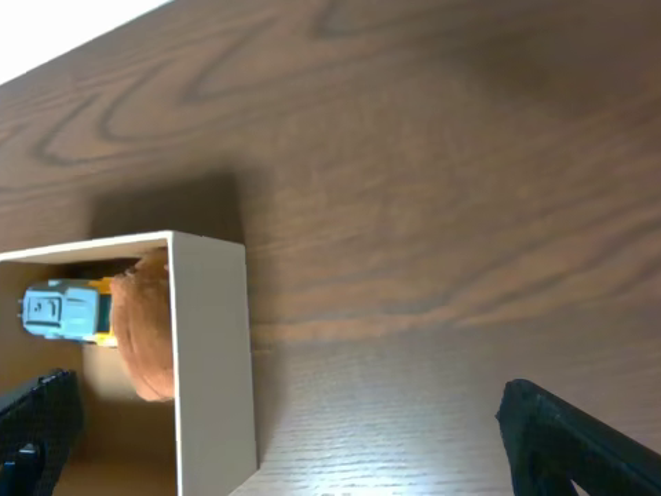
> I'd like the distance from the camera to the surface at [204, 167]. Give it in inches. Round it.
16 in.
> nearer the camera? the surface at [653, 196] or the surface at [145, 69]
The surface at [653, 196].
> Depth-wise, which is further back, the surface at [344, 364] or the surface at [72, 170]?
The surface at [72, 170].
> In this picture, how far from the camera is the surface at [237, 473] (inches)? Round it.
13 in.
